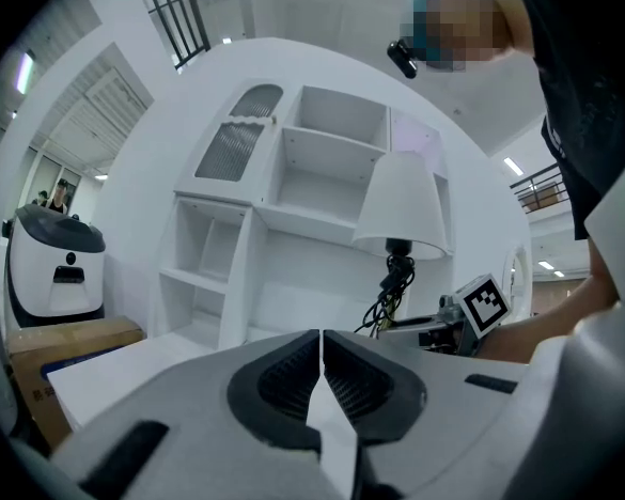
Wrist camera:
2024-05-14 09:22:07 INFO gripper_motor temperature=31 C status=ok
(1) Does the camera see point x=190, y=222 from a shorter distance than the lamp at x=402, y=206? (Y/N)
Solution: N
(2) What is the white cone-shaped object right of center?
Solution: a lampshade
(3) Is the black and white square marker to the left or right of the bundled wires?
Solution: right
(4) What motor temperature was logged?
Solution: 31 C
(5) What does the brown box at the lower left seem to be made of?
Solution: cardboard
